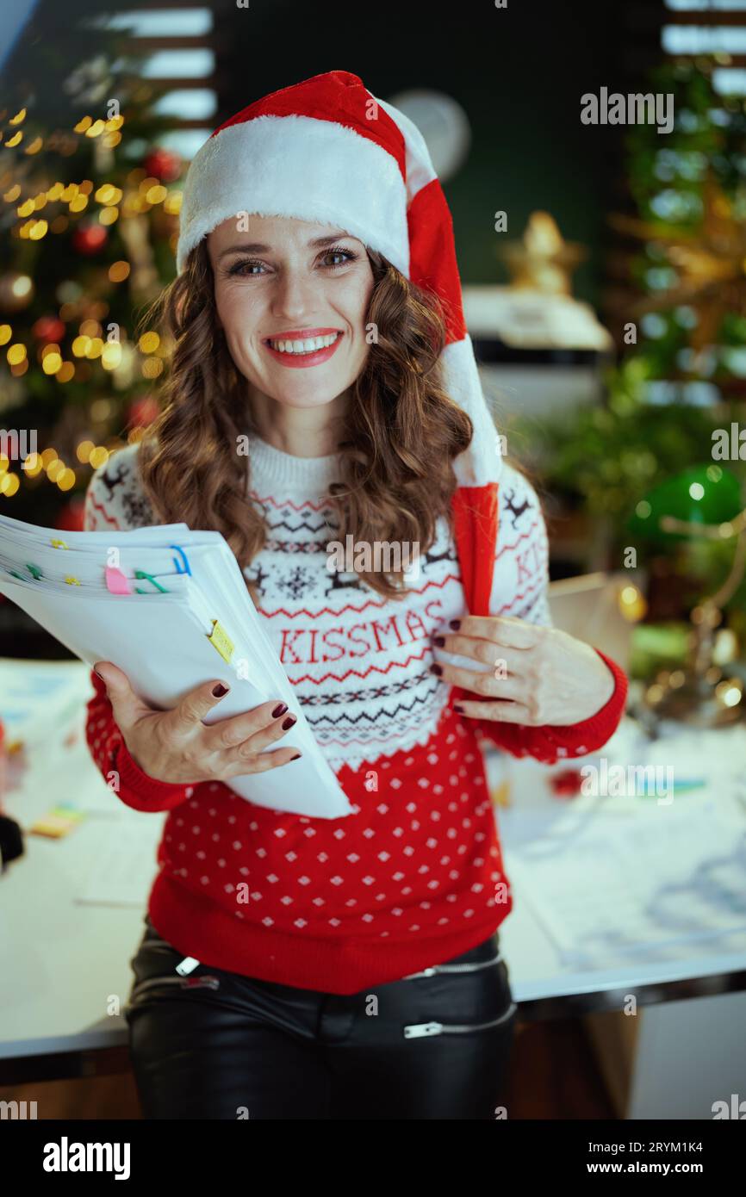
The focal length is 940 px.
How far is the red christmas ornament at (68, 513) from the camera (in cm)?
298.2
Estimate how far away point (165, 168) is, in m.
3.051
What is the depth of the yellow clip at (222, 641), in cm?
86.8
